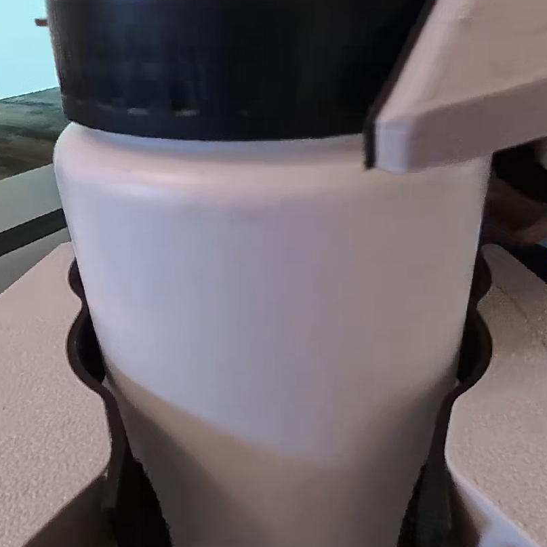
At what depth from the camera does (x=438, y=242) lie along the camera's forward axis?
0.07m

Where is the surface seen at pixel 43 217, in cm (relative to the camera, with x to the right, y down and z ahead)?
(-23.2, -5.5, 55.6)

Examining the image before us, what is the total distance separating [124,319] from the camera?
8.0cm

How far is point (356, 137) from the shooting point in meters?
0.07

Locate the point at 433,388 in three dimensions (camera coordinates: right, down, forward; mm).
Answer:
(26, 19, 87)

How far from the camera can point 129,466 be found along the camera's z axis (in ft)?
0.25

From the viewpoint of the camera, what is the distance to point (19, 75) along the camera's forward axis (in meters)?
4.98

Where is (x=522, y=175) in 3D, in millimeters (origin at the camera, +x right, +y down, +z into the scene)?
(48, -19, 105)

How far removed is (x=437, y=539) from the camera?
7.4cm

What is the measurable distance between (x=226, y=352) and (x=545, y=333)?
0.187ft

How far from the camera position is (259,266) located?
6.8 centimetres

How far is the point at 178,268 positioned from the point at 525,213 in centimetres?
11.6

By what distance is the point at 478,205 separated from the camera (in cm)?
7.9

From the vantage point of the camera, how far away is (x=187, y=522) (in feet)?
0.31
